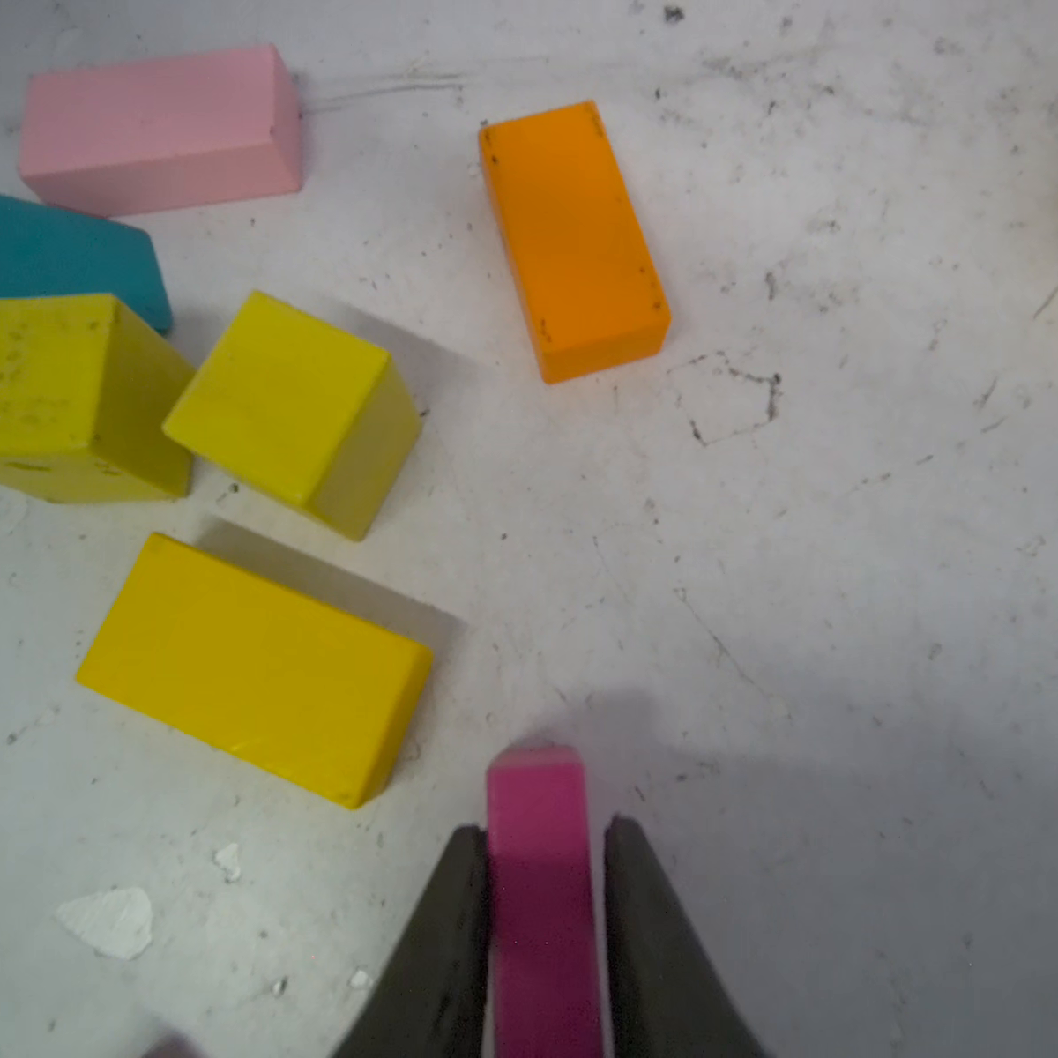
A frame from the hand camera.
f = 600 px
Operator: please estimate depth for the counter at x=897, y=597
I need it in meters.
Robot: Somewhere near 0.123 meters.
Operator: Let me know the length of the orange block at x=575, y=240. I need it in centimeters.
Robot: Estimated 5.9 centimeters.
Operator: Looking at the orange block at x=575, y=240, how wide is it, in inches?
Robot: Maybe 1.2 inches.
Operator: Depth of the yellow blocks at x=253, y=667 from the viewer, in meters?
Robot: 0.107 meters.
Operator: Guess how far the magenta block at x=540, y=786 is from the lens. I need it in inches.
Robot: Approximately 3.4 inches.
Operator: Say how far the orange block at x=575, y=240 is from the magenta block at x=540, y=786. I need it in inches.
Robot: 4.0 inches or so.
